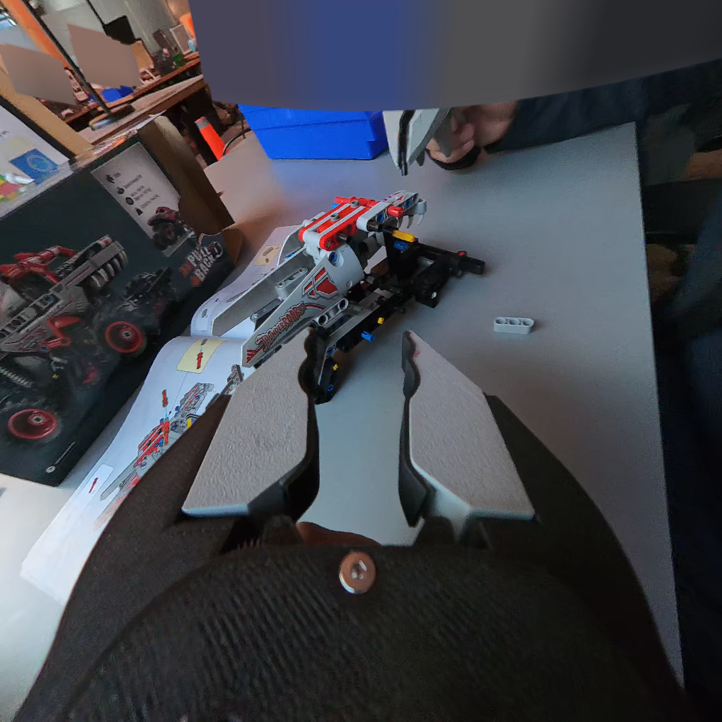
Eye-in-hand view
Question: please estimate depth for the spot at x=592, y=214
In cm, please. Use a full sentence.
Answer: The spot at x=592, y=214 sits 24.9 cm from the camera.

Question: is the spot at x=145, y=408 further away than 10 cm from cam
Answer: yes

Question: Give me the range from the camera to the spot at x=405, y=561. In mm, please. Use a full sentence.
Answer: The z-distance from the camera to the spot at x=405, y=561 is 51 mm.

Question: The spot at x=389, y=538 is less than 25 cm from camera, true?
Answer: yes

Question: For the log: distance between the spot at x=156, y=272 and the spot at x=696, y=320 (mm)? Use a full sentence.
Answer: Measured in 3D, the distance from the spot at x=156, y=272 to the spot at x=696, y=320 is 416 mm.

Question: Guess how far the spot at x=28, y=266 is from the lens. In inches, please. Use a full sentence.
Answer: The estimated depth of the spot at x=28, y=266 from the camera is 8.1 in.

